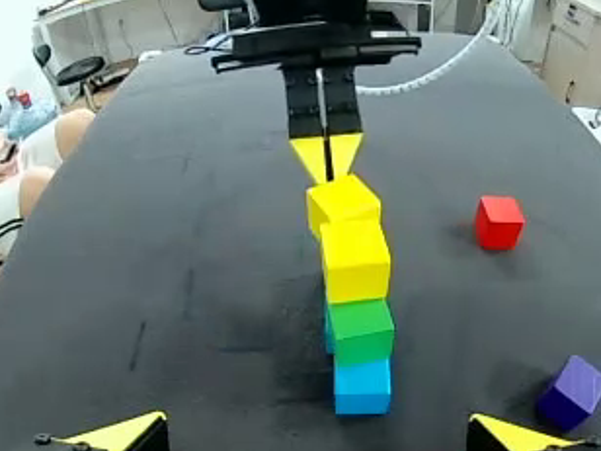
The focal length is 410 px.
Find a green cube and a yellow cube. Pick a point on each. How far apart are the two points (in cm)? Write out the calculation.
Green cube: at (363, 328), depth ≈ 20.1 cm
Yellow cube: at (356, 252), depth ≈ 19.5 cm
Difference across the image ≈ 3.7 cm
Depth difference = 20.1 - 19.5 = 0.6 cm
Distance = √(difference across the image² + depth difference²) = √(3.7² + 0.6²) = 3.7 cm
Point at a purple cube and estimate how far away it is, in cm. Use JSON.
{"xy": [576, 389], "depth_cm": 19.7}
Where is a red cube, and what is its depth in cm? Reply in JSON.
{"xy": [498, 221], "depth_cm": 28.8}
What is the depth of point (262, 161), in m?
0.401
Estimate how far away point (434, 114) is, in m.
0.453
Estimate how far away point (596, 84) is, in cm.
148.7
